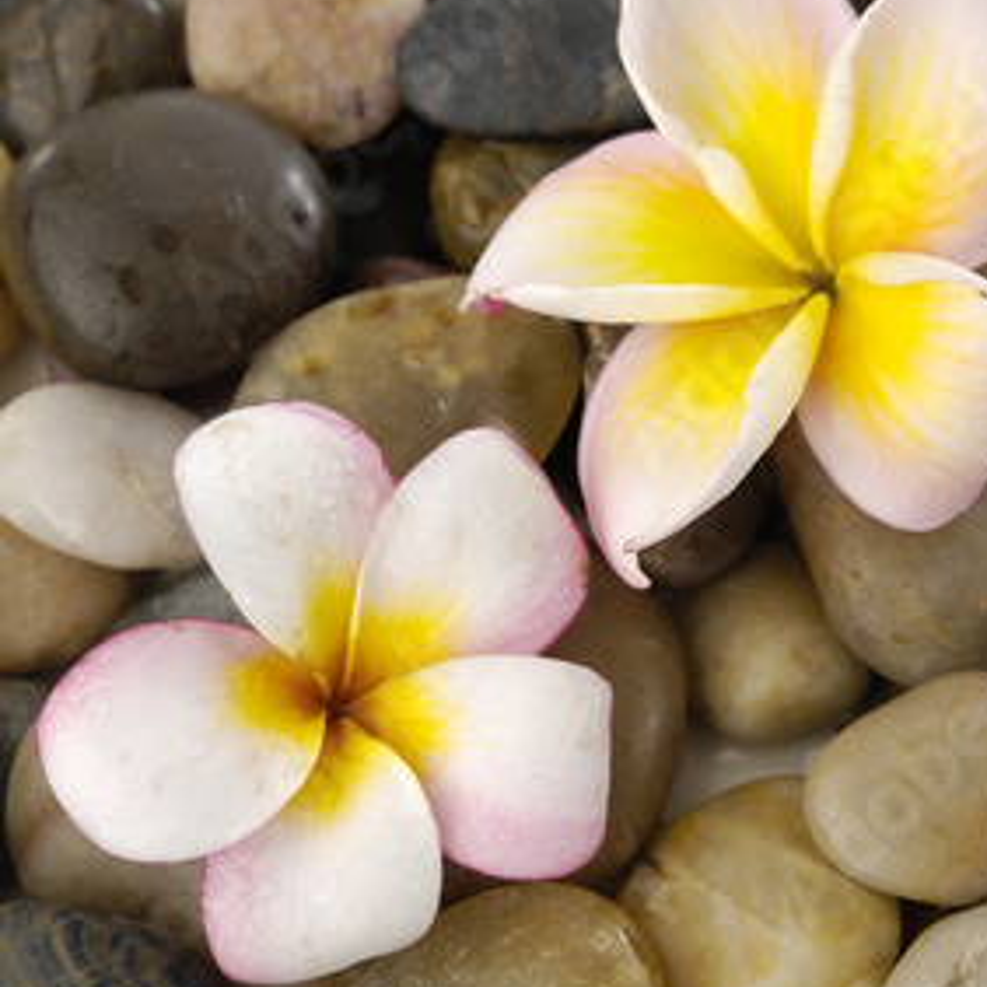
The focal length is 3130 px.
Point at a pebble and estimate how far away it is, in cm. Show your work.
Pixel: (425, 369)
Opposite edges: (253, 358), (579, 379)
Size in pixels = √((579 − 253)² + (379 − 358)²) = 327 px
Physical size ≈ 3.6 cm
Distance = focal length × physical size ÷ size in pixels = 3130 × 3.6 ÷ 327 = 34.5 cm
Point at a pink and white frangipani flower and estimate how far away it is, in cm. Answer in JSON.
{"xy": [810, 229], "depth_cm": 33.3}
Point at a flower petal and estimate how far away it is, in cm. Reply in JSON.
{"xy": [736, 68], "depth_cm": 33.5}
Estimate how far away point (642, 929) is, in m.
0.33
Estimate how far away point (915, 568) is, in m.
0.34
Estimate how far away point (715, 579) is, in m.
0.35
